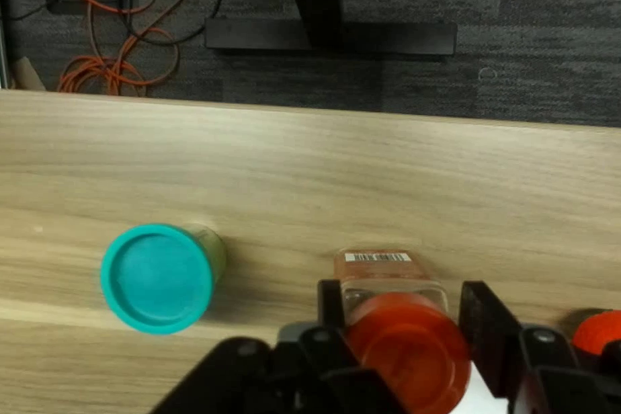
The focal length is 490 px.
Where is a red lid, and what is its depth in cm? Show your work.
Location: (406, 339)
Edge pixels: (366, 300), (461, 397)
Apparent span = √((461 − 366)² + (397 − 300)²) = 136 px
Real span ≈ 4.3 cm
Distance from the camera = focal length × real span ÷ apparent span = 490 × 4.3 ÷ 136 = 15.5 cm
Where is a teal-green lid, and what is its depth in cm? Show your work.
Location: (154, 272)
Edge pixels: (101, 279), (212, 279)
Apparent span = 212 − 101 = 111 px
Real span ≈ 5.1 cm
Distance from the camera = focal length × real span ÷ apparent span = 490 × 5.1 ÷ 111 = 22.5 cm
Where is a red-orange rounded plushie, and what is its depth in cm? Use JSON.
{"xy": [611, 326], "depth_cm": 23.3}
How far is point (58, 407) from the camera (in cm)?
29.6
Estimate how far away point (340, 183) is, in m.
0.260
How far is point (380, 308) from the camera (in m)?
0.159
